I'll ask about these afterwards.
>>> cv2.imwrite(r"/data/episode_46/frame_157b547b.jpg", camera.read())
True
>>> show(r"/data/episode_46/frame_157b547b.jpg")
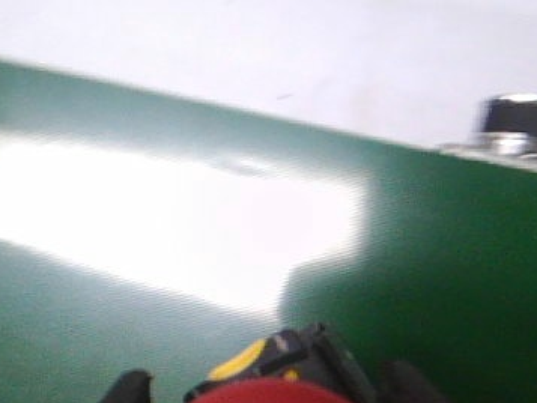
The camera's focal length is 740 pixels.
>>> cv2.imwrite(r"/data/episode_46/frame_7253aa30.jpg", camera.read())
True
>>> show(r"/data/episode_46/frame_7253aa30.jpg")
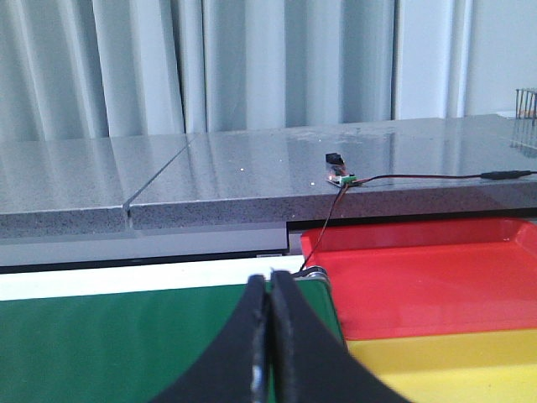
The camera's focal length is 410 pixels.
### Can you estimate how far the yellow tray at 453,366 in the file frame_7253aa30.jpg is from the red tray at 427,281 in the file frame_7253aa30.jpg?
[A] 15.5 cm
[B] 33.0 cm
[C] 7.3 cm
[A]

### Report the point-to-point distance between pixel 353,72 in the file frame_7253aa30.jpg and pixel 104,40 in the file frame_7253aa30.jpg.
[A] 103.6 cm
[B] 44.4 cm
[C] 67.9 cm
[C]

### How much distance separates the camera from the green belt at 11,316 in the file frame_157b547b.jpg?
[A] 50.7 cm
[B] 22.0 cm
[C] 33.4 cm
[B]

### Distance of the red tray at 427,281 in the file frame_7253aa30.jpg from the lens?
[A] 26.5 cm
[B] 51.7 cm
[B]

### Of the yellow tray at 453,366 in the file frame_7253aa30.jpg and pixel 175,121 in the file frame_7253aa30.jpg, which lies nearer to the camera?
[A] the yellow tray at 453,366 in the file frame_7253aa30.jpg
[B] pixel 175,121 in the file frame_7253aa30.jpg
[A]

